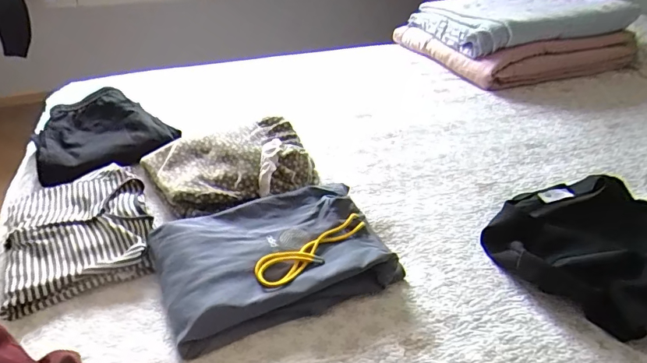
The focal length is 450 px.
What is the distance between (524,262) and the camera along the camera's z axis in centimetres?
65.1

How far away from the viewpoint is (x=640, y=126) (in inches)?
46.72

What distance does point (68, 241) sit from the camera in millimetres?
708

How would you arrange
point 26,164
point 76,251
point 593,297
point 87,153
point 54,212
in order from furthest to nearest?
point 26,164 → point 87,153 → point 54,212 → point 76,251 → point 593,297

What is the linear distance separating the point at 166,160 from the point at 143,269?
25.2 centimetres

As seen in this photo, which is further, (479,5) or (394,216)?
(479,5)

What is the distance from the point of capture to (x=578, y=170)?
975mm

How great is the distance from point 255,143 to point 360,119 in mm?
374

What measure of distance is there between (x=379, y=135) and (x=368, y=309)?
526mm

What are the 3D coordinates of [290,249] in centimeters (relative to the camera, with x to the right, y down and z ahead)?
(-4.9, 10.0, 66.1)

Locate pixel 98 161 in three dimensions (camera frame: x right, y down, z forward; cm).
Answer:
(-44.6, -3.9, 89.5)

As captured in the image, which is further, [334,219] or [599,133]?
[599,133]

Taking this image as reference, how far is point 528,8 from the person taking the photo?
5.050ft

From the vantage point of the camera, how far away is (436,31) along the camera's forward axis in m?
1.53

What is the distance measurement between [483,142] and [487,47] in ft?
1.42

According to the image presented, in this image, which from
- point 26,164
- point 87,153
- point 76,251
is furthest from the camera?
point 26,164

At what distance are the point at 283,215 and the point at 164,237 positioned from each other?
0.18 metres

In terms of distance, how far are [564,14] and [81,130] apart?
1500mm

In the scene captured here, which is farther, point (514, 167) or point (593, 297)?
point (514, 167)

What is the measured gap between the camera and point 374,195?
858mm

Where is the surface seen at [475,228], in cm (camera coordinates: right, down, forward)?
(26.3, 8.2, 78.3)

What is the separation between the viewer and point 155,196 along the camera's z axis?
2.767ft

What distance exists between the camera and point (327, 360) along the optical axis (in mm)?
560
